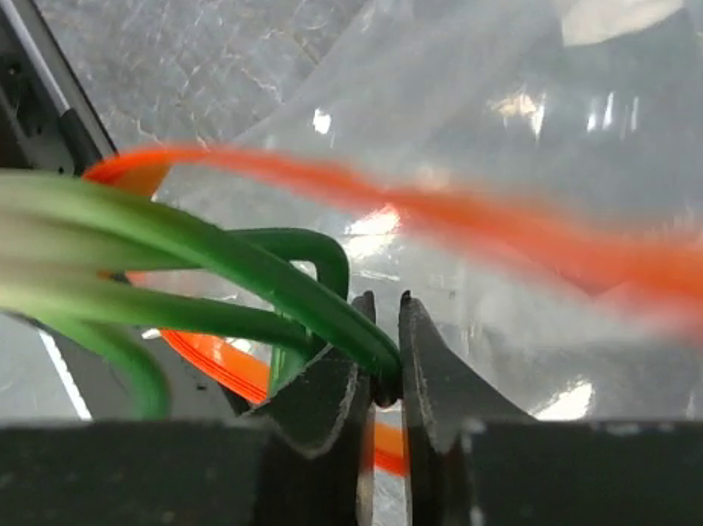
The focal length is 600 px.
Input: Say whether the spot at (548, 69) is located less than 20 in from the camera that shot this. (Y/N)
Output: Y
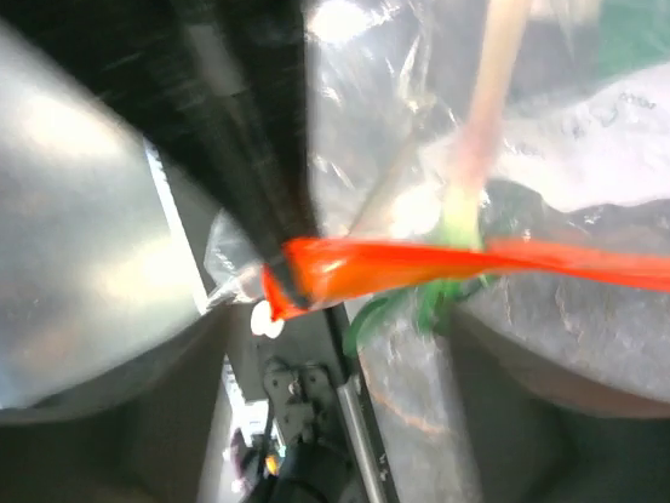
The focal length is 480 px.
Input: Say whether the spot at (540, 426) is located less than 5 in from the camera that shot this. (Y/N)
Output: Y
